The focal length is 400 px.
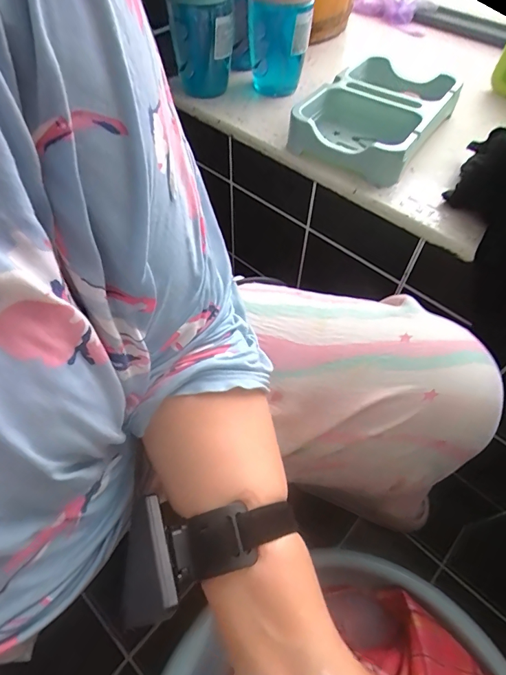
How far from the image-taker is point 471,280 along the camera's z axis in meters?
0.42

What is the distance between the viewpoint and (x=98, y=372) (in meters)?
0.21

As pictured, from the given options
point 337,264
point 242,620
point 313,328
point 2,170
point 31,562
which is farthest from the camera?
point 337,264

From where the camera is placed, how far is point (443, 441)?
1.011ft

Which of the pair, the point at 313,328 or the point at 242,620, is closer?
the point at 242,620

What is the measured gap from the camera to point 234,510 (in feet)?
0.82

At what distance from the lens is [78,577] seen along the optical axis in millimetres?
288

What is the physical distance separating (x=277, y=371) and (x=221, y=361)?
72 mm

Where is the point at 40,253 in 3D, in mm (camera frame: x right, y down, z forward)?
(-84, -33, 158)

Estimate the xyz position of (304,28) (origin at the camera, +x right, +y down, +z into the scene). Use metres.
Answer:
(0.067, -0.397, 0.515)

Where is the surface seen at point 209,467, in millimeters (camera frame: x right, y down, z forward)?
(-28, 83, 255)

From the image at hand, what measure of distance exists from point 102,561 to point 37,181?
27.1 centimetres

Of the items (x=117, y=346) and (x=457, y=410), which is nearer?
(x=117, y=346)

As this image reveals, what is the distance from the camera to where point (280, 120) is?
0.50 m

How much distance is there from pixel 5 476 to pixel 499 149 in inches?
19.12

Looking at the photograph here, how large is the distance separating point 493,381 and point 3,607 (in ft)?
1.25

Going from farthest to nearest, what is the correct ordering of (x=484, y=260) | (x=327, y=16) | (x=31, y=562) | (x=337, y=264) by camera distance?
(x=327, y=16)
(x=337, y=264)
(x=484, y=260)
(x=31, y=562)

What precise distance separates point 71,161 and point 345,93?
0.47 meters

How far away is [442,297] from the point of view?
463 mm

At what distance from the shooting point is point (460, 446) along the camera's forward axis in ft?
1.03

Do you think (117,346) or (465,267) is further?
(465,267)

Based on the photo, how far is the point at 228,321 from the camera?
30.8 centimetres
